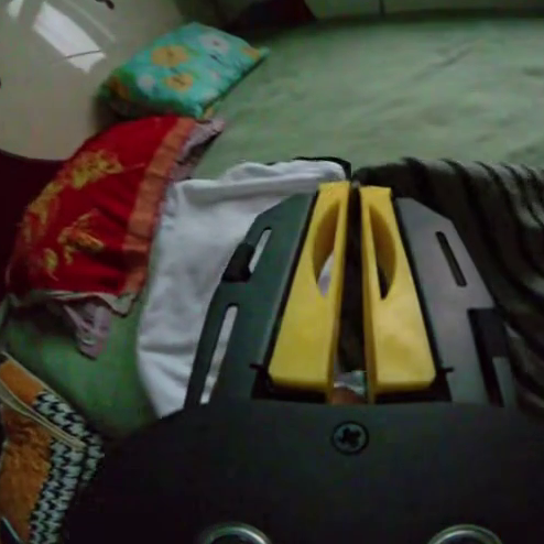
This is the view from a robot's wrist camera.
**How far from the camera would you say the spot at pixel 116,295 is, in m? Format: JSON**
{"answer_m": 0.582}

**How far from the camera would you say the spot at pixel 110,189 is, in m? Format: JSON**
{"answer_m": 0.626}

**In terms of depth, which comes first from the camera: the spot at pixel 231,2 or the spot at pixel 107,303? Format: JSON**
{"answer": "spot at pixel 107,303"}

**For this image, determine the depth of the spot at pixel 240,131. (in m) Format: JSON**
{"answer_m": 0.760}

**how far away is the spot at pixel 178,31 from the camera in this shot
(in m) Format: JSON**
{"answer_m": 0.914}

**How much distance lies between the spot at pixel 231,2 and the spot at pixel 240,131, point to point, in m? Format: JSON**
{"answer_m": 1.102}

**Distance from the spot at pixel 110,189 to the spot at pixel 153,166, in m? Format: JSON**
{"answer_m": 0.113}

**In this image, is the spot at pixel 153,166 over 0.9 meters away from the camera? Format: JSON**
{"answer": false}

